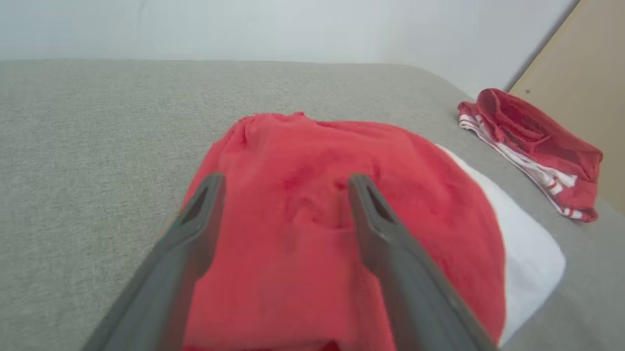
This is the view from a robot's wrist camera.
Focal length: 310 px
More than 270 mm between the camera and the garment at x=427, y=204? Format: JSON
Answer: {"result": false}
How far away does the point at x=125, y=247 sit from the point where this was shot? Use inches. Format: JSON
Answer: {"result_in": 6.2}
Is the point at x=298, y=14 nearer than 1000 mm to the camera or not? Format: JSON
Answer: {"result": true}
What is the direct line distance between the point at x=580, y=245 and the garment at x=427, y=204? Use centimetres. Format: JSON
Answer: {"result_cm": 28.7}
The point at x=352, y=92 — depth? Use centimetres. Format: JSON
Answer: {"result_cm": 38.6}
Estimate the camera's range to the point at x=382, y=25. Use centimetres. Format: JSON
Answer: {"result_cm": 70.3}
